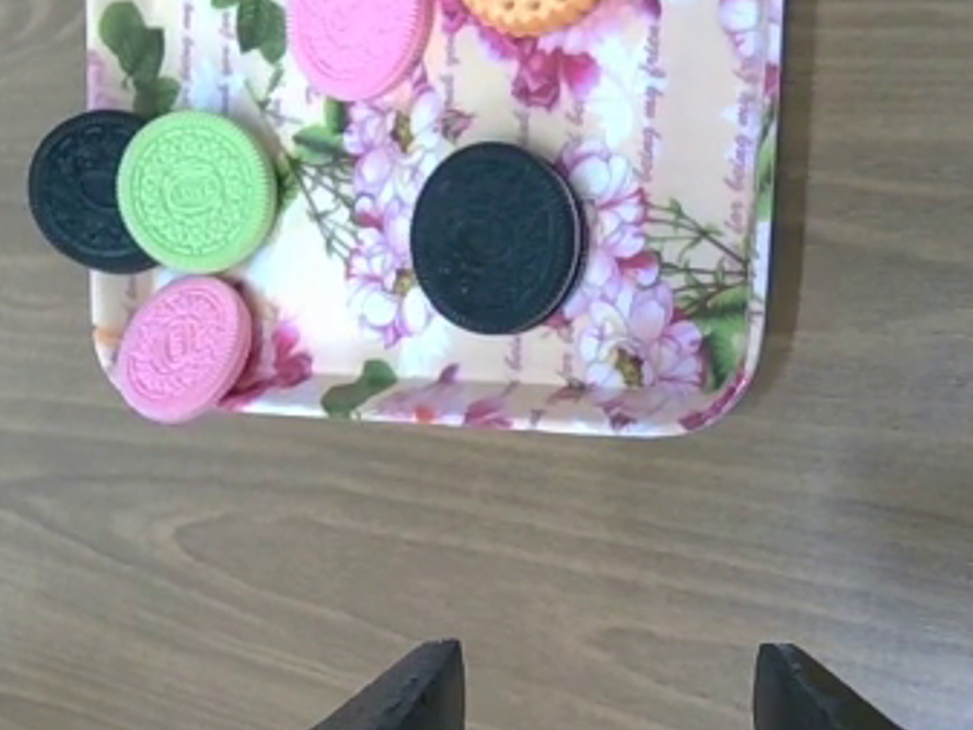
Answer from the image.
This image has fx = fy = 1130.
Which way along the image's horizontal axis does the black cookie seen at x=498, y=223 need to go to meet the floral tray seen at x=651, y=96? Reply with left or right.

right

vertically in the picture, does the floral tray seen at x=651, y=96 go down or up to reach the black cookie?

down

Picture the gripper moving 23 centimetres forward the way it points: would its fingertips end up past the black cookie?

yep

